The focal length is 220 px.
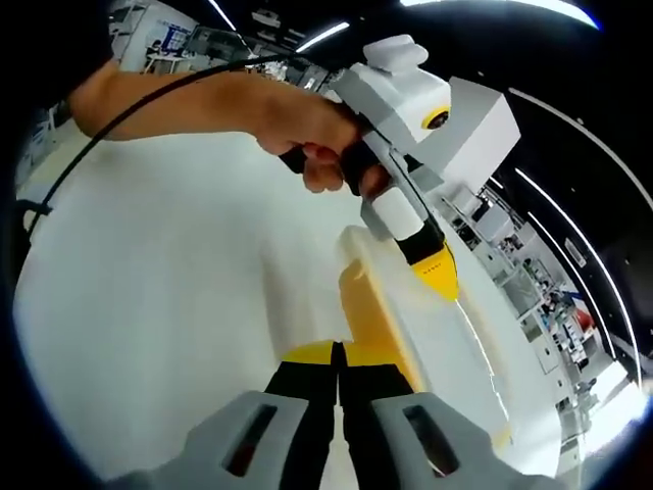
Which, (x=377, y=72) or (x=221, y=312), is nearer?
(x=377, y=72)

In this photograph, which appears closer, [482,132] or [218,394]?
[218,394]

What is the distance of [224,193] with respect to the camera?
23.1 centimetres

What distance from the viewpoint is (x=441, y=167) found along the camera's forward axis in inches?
98.69

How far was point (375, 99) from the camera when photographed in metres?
0.109

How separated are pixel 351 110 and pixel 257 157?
0.920 feet

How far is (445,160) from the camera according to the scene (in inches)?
97.18

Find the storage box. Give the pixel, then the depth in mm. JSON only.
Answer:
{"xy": [430, 327], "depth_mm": 266}

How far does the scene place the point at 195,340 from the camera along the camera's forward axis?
0.110m

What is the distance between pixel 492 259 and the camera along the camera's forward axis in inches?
72.19

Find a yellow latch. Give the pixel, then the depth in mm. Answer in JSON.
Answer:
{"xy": [372, 316], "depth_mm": 120}

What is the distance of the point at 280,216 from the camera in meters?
0.260

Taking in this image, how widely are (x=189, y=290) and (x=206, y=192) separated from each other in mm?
135

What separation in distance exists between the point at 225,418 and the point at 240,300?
11.7 centimetres

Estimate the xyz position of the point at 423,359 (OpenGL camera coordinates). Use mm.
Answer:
(98, -129, -213)

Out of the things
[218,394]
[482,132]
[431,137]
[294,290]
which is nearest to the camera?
[218,394]

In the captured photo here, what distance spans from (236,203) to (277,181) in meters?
0.108

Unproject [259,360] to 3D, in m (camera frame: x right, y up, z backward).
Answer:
(-0.055, -0.078, -0.128)

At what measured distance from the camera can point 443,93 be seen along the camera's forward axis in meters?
0.105
